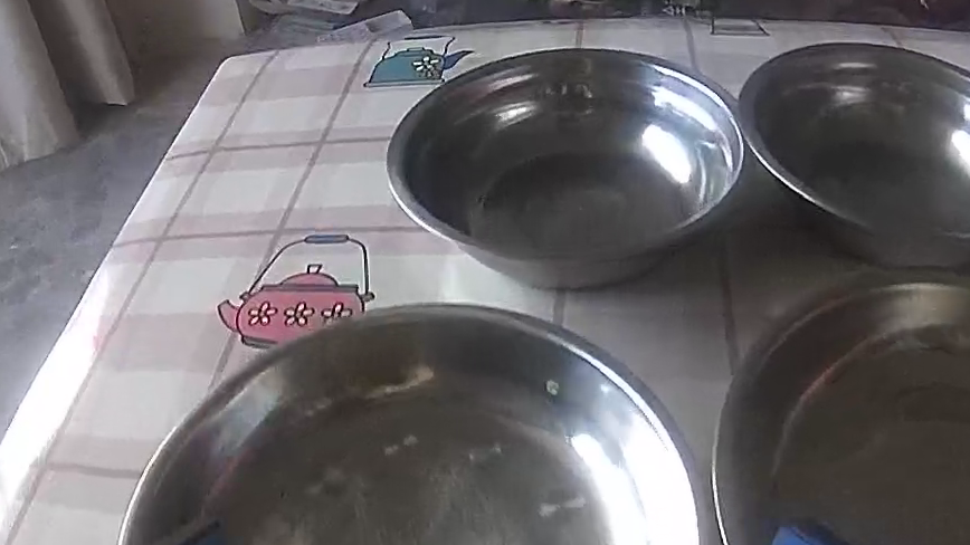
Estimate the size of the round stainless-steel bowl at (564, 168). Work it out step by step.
Actual size ≈ 14.9 cm
Edges: (388, 168), (744, 168)
Size in the image = 744 − 388 = 356 px
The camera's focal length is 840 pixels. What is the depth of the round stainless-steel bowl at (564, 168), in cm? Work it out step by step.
Depth = focal length × actual size ÷ size in the image = 840 × 14.9 ÷ 356 = 35.2 cm
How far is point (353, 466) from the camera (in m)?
0.280
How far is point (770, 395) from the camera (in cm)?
26.8
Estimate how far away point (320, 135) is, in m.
0.432
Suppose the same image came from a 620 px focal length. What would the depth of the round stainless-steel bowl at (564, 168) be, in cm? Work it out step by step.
Depth = focal length × actual size ÷ size in the image = 620 × 14.9 ÷ 356 = 25.9 cm
